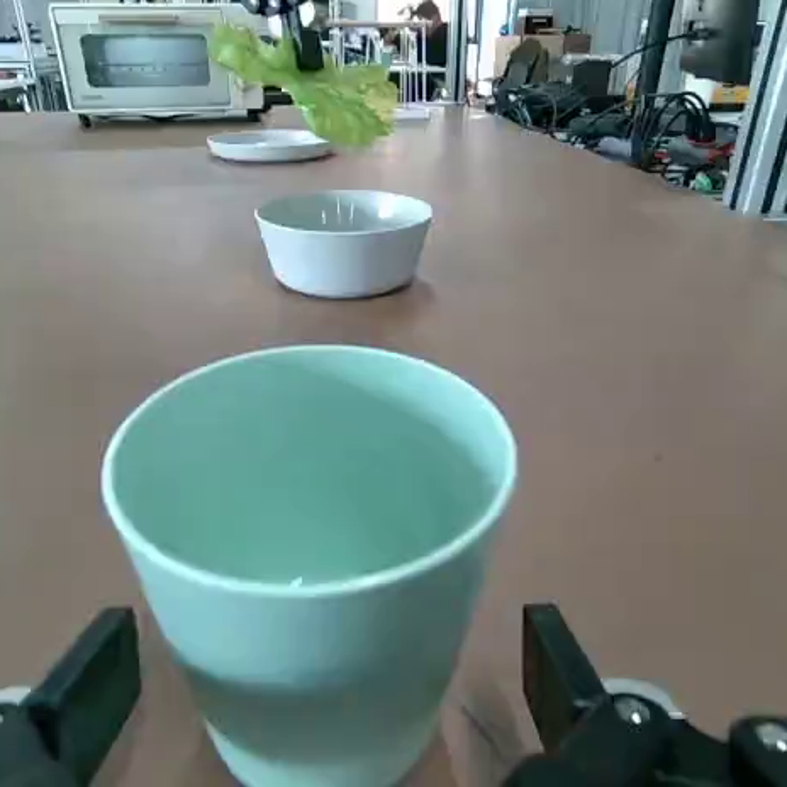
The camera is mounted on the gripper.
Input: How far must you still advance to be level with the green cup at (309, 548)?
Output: 0.022 m
